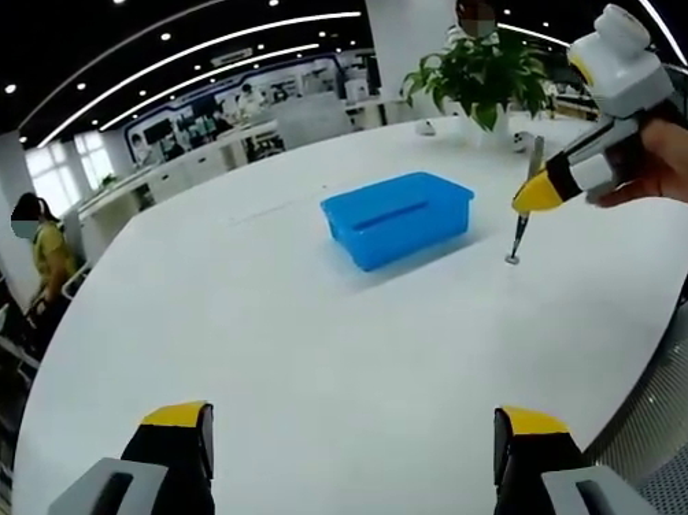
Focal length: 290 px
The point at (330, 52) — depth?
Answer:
403.4 cm
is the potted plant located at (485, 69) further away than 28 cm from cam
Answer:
Yes
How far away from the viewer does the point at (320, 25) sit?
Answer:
372.7 cm
